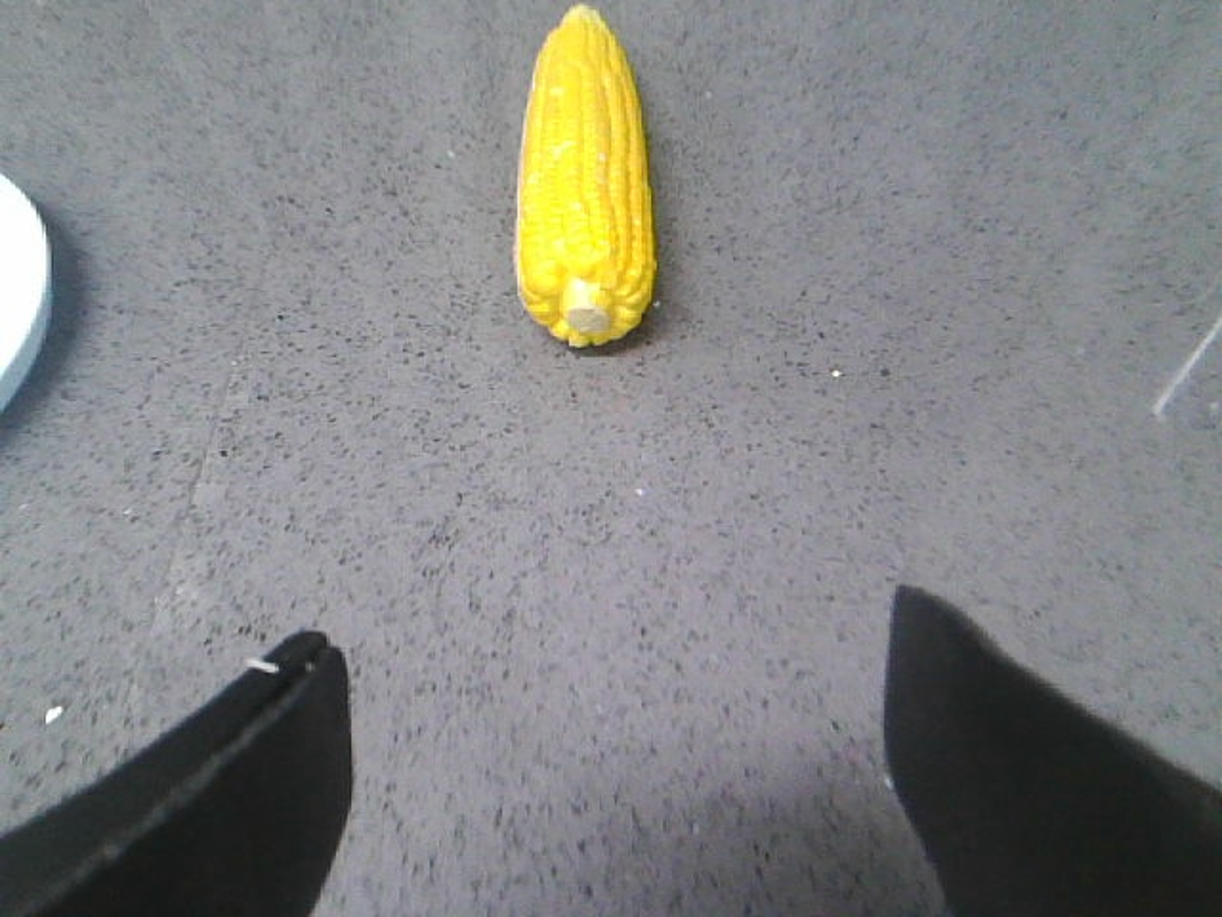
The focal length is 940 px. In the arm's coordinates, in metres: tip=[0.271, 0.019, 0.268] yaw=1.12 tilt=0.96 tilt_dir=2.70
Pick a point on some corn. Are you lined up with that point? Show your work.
Corn: at (587, 266)
Where the gripper would land if it went straight down: (641, 907)
Error right in the picture ~ -0.012 m
Error up in the picture ~ 0.184 m
Picture right, in the arm's axes = (cos(yaw), sin(yaw)) = (cos(1.12), sin(1.12)) = (0.436, 0.900)
Picture up, in the arm's axes = (-sin(yaw), cos(yaw)) = (-0.900, 0.436)
Move = error right * picture right + error up * picture up = -0.012 * (0.436, 0.900) + 0.184 * (-0.900, 0.436) = (-0.171, 0.069) m
New position = tip + move = (0.271, 0.019) + (-0.171, 0.069) = (0.100, 0.088) m
Distance to move = sqrt((-0.171)**2 + 0.069**2) = 0.184 m
Lined up (within 0.02 m)? 0.184 >= 0.02, so no
